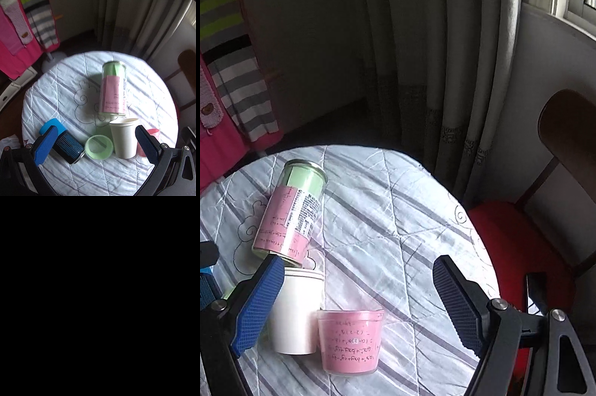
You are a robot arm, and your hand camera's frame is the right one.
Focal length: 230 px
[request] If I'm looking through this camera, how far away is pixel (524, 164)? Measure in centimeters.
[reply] 65.4 centimeters
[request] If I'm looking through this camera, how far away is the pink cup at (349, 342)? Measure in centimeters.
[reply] 17.7 centimeters
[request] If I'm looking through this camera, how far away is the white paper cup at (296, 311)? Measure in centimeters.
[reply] 19.2 centimeters
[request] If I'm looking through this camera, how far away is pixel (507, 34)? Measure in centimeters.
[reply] 38.9 centimeters
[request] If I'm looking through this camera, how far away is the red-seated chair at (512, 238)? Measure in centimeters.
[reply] 58.6 centimeters
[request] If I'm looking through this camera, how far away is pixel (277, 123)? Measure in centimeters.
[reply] 91.8 centimeters
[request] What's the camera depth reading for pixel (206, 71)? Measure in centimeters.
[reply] 55.2 centimeters
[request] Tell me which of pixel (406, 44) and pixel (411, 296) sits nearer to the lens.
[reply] Pixel (411, 296)
